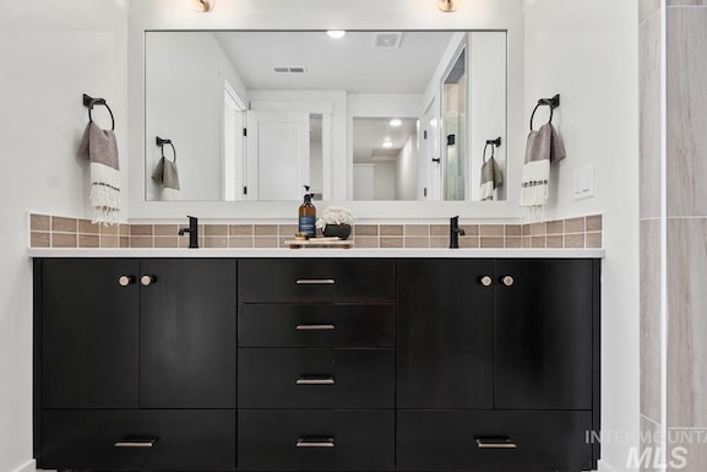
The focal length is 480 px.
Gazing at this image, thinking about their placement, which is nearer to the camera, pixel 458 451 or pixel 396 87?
pixel 458 451

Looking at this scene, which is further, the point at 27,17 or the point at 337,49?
the point at 337,49

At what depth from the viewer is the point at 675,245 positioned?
4.47 ft

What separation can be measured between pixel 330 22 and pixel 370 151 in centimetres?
63

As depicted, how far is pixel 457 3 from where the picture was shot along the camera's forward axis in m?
2.27

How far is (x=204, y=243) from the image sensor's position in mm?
2243

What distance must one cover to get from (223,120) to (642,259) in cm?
180

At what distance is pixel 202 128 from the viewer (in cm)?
229

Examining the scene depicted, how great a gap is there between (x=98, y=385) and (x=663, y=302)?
1.78 meters

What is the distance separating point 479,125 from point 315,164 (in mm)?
793

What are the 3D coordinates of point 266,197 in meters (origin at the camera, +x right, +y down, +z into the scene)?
(-0.41, -0.18, 2.27)

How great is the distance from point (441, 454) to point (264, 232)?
1218mm

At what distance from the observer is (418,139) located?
7.47ft

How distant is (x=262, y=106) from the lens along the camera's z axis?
2295mm

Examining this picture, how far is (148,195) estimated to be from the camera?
2.27 meters

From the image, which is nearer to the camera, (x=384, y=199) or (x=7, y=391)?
(x=7, y=391)

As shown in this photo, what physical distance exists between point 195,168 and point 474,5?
151 centimetres

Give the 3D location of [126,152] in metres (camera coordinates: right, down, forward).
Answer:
(-1.06, -0.39, 2.25)

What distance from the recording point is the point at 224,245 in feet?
7.39

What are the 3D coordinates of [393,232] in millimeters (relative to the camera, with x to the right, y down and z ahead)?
(189, -17, 2284)

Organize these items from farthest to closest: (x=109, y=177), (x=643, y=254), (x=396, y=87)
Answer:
1. (x=396, y=87)
2. (x=109, y=177)
3. (x=643, y=254)

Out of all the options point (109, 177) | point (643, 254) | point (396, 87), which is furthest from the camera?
point (396, 87)

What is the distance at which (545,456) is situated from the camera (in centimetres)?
164
